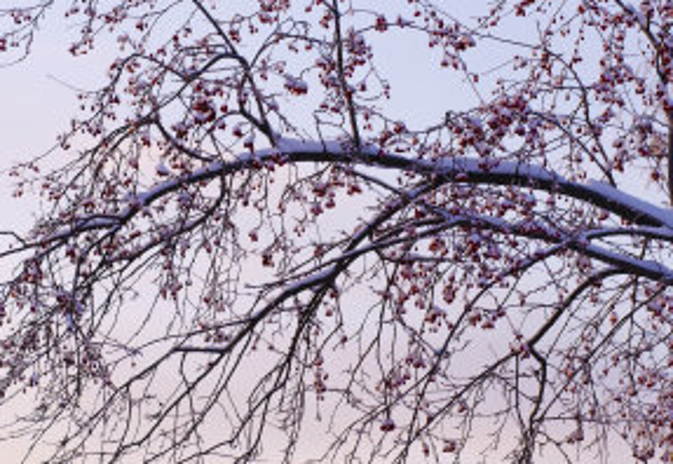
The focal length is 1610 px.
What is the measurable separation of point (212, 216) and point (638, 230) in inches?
84.5

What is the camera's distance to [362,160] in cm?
808

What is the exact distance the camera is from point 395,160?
26.3 ft

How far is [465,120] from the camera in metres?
7.99

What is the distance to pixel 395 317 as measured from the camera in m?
8.08

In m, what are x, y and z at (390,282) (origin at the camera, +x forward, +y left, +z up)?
(8.04, -0.27, -0.25)

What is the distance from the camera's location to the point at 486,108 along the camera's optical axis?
803 cm

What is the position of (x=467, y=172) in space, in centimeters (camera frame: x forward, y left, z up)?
(796, -65, 30)

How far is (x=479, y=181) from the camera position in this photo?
8017 mm

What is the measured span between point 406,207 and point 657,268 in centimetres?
131

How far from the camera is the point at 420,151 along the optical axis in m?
8.05

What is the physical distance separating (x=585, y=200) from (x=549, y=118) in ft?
1.56

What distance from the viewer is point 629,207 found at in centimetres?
813

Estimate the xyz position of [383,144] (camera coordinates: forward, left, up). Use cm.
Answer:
(804, -23, 44)

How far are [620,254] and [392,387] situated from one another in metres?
1.33

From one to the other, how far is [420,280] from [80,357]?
171cm

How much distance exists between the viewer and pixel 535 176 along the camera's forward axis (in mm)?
7991

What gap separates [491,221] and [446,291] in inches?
16.7
